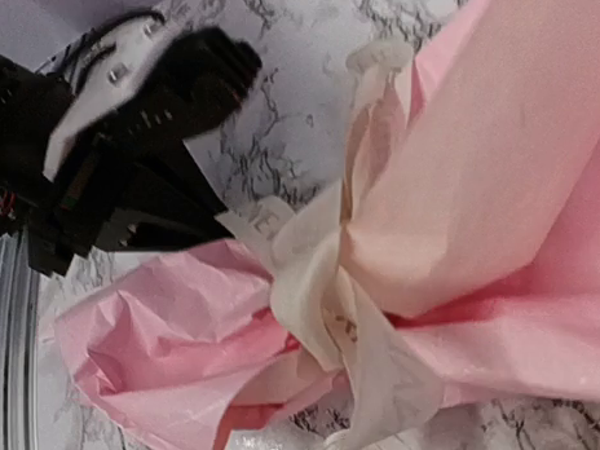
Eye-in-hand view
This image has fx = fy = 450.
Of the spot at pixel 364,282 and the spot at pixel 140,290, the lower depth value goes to the spot at pixel 364,282.
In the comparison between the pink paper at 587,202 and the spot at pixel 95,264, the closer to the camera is the pink paper at 587,202.
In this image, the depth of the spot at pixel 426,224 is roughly 110 millimeters.
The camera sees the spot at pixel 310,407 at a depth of 187 millimeters.
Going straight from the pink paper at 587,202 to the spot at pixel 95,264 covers 293 millimeters.
